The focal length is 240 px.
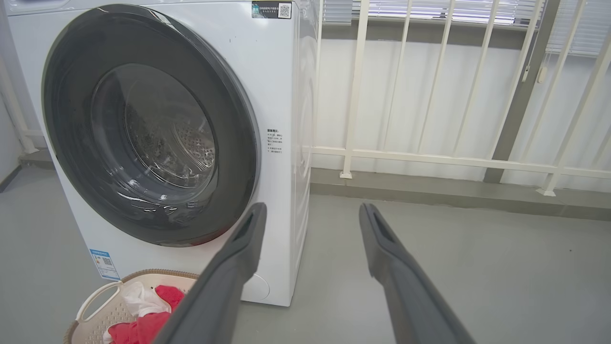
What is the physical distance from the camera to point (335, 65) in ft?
4.286

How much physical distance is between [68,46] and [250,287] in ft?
2.130

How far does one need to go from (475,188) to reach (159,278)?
5.284 feet

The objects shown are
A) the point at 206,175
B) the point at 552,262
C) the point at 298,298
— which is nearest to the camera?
the point at 206,175

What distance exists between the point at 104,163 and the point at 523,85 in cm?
189.4

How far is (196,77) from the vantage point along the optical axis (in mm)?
406

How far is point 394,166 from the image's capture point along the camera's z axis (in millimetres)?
1536

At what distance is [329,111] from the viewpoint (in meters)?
1.404

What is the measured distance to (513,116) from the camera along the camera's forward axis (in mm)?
1306

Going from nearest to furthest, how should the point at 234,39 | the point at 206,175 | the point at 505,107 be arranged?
the point at 234,39 < the point at 206,175 < the point at 505,107

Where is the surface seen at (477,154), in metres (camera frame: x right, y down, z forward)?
(1.083, -0.227, 1.432)

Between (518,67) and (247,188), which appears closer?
(247,188)

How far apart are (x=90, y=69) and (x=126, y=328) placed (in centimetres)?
52.6

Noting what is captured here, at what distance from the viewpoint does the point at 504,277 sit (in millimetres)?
808

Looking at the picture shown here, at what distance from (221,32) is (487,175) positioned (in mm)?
1718

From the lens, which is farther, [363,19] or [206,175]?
[363,19]

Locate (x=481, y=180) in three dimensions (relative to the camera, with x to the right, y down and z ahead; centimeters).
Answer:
(116.2, -6.4, 149.9)

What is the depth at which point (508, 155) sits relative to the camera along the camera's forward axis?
1391 millimetres

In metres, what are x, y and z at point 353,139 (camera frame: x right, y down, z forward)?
(0.290, -0.296, 1.366)

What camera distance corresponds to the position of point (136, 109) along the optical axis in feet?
1.708

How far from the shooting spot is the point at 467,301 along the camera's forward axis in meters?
0.718

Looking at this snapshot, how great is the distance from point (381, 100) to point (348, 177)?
1.592 ft

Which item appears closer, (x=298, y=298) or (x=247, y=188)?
(x=247, y=188)
